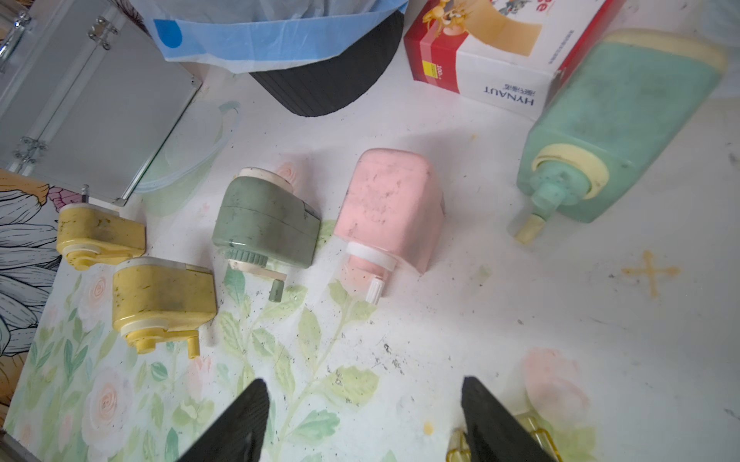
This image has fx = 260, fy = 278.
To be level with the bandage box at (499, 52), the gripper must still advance 6.6in.
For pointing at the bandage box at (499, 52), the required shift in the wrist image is up.
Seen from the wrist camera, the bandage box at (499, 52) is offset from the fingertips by 3.9in to the right.
